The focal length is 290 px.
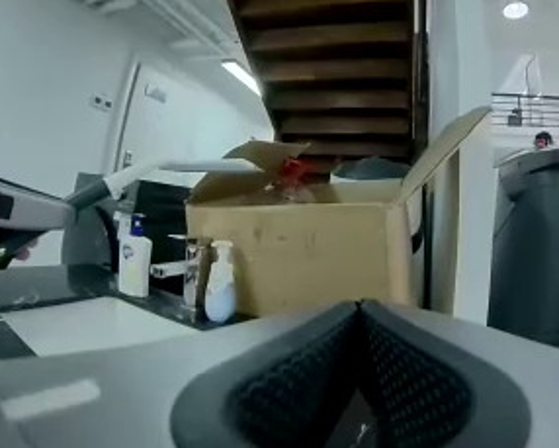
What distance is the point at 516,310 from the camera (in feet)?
2.443

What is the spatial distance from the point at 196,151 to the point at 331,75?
203.9 centimetres

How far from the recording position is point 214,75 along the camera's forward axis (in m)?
3.420

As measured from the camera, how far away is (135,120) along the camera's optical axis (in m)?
2.712

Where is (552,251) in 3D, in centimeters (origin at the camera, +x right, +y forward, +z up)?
(77.2, 63.8, -12.2)

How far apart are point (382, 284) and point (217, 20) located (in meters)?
2.717

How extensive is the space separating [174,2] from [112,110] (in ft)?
3.538

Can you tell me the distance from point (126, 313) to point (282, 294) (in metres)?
0.359

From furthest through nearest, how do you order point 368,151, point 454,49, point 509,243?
1. point 368,151
2. point 509,243
3. point 454,49

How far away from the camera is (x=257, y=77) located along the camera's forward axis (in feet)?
7.120

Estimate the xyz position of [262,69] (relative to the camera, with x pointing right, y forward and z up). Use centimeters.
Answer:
(-17.7, 215.6, 119.3)

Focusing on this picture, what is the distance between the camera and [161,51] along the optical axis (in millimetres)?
2725

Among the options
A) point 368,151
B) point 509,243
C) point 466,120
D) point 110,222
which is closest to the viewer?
point 466,120

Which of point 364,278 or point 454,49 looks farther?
point 454,49

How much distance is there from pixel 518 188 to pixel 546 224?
0.485 ft

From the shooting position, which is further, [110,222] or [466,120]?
[110,222]

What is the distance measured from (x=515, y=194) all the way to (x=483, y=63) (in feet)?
1.448

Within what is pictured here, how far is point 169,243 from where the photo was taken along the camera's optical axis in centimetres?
132.9

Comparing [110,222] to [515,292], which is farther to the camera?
[110,222]

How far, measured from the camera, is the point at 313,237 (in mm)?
595

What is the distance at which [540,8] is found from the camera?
8.590ft

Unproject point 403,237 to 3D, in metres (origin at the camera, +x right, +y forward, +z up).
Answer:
(0.249, 0.572, -0.035)

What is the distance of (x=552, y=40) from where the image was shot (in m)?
2.964
